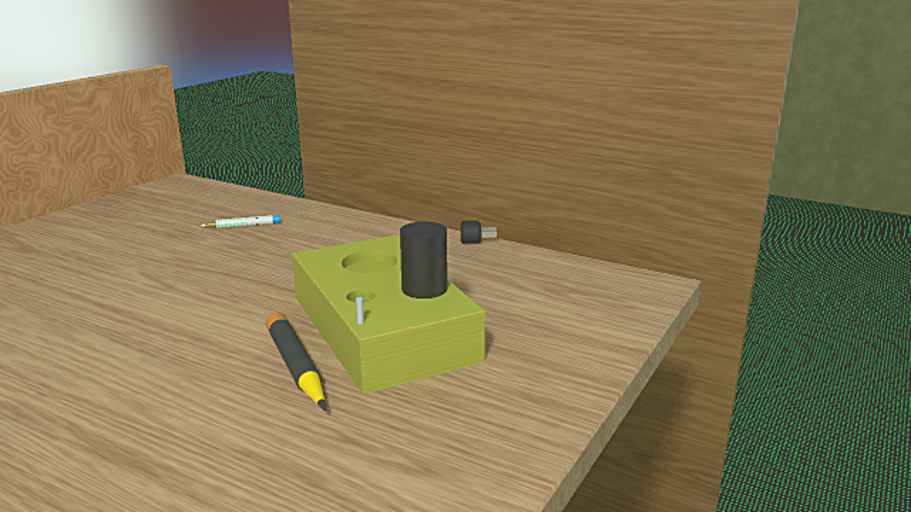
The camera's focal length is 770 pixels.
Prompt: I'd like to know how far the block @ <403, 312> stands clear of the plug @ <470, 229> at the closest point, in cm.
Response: 10cm

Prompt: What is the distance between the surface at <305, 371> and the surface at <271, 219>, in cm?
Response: 36cm

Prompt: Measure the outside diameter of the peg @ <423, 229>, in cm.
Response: 4cm

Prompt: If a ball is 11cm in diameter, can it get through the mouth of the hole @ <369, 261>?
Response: No

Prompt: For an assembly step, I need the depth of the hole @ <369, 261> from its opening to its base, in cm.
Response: 1cm

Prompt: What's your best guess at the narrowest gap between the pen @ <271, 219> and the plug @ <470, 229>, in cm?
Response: 21cm

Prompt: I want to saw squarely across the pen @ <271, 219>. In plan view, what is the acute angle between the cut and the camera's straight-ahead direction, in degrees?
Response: 14°

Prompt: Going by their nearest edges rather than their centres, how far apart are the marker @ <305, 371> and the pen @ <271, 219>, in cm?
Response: 26cm

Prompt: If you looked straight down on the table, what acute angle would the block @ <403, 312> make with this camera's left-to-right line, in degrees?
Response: 64°

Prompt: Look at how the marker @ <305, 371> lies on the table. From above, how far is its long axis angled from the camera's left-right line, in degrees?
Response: 65°

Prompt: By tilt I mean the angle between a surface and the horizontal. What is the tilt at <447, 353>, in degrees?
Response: 90°

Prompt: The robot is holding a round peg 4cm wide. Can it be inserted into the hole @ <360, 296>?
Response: No

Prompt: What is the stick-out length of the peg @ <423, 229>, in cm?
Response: 5cm

